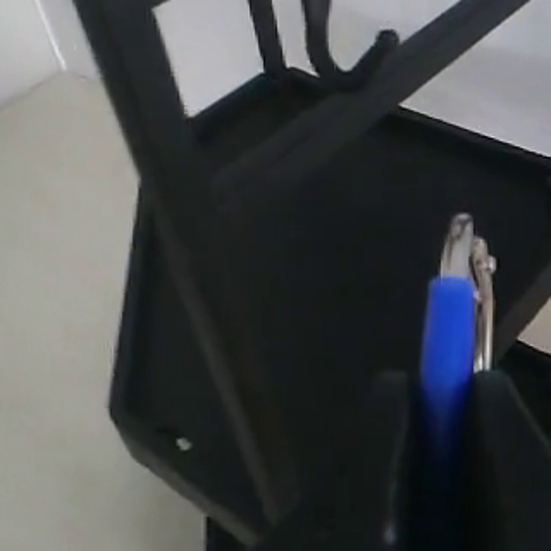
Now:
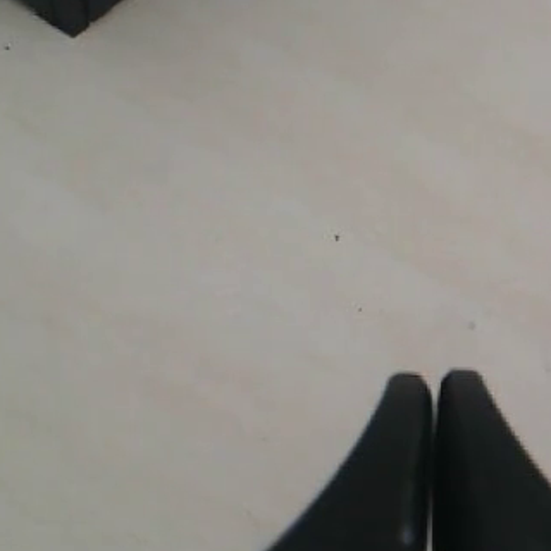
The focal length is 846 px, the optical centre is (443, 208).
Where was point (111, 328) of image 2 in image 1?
out of view
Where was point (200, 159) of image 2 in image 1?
out of view
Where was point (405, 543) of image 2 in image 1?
on the gripper
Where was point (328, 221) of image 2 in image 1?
out of view
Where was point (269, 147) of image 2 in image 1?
out of view
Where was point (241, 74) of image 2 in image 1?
out of view
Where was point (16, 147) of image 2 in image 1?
out of view
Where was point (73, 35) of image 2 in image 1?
out of view
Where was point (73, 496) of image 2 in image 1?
out of view
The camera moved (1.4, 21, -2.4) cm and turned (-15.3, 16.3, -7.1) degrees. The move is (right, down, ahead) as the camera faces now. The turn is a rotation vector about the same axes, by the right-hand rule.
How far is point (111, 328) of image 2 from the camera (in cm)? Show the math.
In image 1: out of view, so can't triangulate
Depth by eye ≈ 36.3 cm
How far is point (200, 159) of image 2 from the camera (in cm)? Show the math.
In image 1: out of view, so can't triangulate
Depth by eye ≈ 42.2 cm
